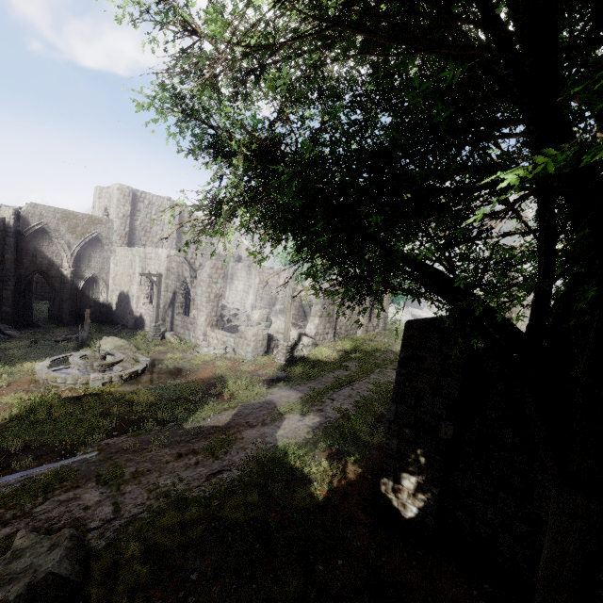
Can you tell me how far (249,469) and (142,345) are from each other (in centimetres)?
1374

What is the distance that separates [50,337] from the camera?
66.8 ft

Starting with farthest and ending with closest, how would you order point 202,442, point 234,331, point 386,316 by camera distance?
point 386,316, point 234,331, point 202,442

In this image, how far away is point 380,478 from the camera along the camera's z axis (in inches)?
280

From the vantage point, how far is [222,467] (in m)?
8.03

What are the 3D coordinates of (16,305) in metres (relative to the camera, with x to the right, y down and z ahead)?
(-22.55, 0.34, 23.86)

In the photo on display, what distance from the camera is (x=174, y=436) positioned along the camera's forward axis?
30.2ft

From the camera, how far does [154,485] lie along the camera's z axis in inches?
282

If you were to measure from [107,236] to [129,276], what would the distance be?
15.8 feet

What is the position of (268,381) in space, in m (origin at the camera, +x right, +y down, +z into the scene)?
(-1.58, 3.87, 14.66)

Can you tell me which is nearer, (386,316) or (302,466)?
(302,466)

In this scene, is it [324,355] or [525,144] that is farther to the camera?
[324,355]

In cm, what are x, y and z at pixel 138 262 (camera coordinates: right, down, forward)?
(-1416, -339, 2611)

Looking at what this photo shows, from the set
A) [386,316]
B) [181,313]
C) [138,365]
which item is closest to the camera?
[138,365]

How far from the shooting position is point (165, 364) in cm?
1556

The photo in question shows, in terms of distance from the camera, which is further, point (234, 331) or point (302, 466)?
point (234, 331)

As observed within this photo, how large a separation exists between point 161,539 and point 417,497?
5.27 m

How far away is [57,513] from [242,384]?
7.35 meters

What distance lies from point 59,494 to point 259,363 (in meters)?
11.2

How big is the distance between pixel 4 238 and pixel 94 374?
60.9ft

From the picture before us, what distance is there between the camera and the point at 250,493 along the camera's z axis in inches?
288

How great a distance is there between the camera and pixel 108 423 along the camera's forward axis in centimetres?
947

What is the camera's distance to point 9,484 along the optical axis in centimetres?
674
